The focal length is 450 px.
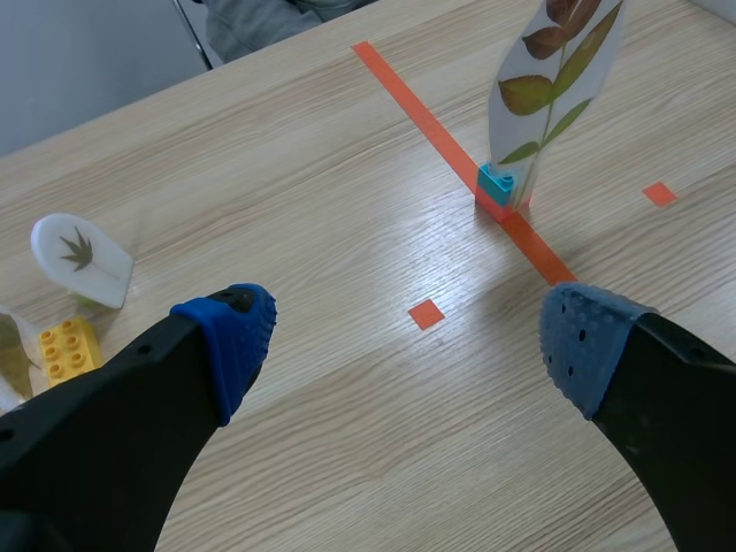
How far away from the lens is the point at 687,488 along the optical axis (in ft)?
0.261

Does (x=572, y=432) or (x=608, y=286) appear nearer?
(x=572, y=432)

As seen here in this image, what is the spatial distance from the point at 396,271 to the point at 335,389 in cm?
10.4

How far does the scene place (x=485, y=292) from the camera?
0.343m

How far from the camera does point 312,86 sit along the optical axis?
0.483 m

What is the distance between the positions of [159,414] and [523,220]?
0.338 meters

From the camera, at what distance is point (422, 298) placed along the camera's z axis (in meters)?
0.348

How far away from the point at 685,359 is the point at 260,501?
281mm

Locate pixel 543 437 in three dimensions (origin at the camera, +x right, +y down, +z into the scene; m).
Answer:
(0.111, 0.098, 0.289)

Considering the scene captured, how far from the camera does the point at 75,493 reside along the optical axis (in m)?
0.067

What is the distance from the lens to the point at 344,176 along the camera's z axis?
41.7 cm

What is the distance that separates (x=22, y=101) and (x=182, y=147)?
71.1 cm

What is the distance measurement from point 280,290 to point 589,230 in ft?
0.828

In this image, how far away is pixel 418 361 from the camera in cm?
32.4

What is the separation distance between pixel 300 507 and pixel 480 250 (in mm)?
228

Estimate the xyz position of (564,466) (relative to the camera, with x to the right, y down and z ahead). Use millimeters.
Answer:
(120, 113, 279)

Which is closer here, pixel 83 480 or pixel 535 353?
pixel 83 480

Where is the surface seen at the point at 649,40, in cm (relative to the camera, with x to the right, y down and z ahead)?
(28.2, -24.9, 45.4)

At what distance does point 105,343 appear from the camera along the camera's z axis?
365 millimetres

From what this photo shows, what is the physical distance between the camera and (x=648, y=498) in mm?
265

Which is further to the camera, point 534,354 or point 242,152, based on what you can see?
point 242,152

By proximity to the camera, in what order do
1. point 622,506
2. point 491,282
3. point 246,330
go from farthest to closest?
point 491,282 → point 622,506 → point 246,330

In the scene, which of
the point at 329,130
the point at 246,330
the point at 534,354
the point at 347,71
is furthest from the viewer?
the point at 347,71
